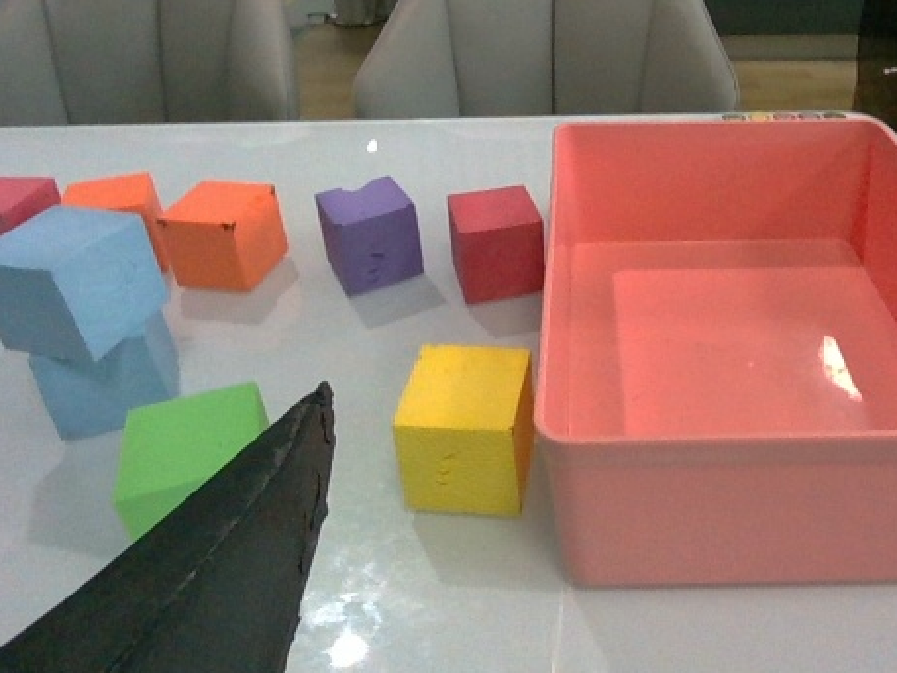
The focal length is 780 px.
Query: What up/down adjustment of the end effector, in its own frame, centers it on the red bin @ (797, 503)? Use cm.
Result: down 19.9 cm
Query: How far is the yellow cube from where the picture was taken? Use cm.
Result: 37.6 cm
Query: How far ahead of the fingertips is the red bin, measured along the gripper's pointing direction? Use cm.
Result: 15.3 cm
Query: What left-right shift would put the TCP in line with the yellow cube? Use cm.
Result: left 5.7 cm
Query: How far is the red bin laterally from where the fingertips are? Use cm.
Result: right 9.1 cm
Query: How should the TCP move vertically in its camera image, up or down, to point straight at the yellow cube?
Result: down
